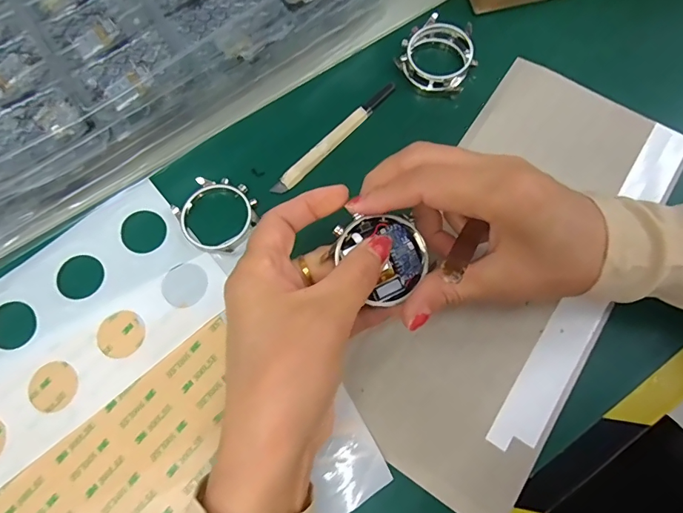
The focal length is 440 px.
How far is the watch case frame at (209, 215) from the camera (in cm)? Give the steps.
Edges: (174, 215), (257, 215)
Physical size parallel to the image plane: about 5.3 cm
Size in the image = 257 - 174 = 83 px
Depth = focal length * physical size / size in the image = 440 * 5.3 / 83 = 28.1 cm
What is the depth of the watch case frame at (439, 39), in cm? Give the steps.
Edges: (395, 62), (477, 63)
Physical size parallel to the image plane: about 5.8 cm
Size in the image = sqrt((477 - 395)^2 + (63 - 62)^2) = 82 px
Depth = focal length * physical size / size in the image = 440 * 5.8 / 82 = 31.1 cm
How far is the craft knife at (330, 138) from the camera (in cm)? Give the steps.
Edges: (275, 193), (392, 83)
Physical size parallel to the image plane: about 10.9 cm
Size in the image = sqrt((392 - 275)^2 + (193 - 83)^2) = 161 px
Depth = focal length * physical size / size in the image = 440 * 10.9 / 161 = 29.8 cm
